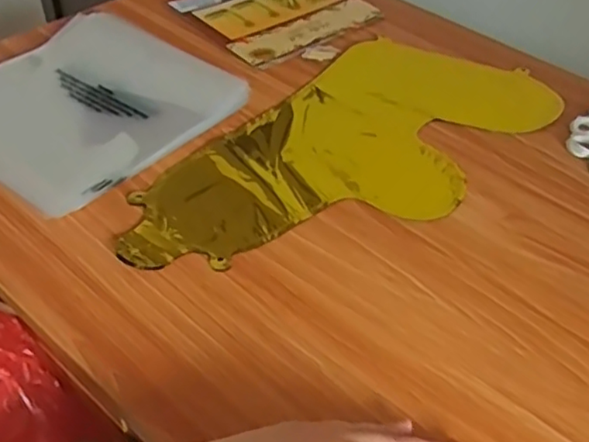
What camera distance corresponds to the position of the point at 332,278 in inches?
17.11

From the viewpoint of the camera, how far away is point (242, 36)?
2.109ft

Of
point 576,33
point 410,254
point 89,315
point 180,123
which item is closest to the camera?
point 89,315

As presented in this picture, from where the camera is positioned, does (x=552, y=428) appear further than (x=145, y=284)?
No

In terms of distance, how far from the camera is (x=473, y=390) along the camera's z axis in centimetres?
37.3

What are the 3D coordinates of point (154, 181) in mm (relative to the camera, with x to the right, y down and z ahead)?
(-114, -33, 508)

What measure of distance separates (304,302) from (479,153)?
0.736ft

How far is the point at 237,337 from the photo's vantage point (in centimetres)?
40.1

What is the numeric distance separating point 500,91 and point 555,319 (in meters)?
0.267

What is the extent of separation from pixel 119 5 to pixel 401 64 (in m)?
0.310

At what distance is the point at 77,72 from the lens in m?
0.570

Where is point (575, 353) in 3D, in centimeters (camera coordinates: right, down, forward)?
(18.4, 8.6, 39.1)

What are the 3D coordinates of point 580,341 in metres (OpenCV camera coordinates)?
(0.191, 0.080, 0.398)

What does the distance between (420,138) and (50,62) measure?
346 mm

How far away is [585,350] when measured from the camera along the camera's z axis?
392 millimetres

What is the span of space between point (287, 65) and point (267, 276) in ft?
0.881

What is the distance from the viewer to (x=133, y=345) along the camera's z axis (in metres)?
0.390

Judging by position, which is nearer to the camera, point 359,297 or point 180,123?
point 359,297

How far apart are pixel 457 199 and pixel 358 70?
192mm

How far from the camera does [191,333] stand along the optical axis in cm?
39.9

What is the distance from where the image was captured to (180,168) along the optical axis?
50.6 cm

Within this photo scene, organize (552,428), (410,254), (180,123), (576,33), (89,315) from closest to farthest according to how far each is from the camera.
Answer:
1. (552,428)
2. (89,315)
3. (410,254)
4. (180,123)
5. (576,33)

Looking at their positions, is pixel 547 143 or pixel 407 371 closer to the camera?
pixel 407 371
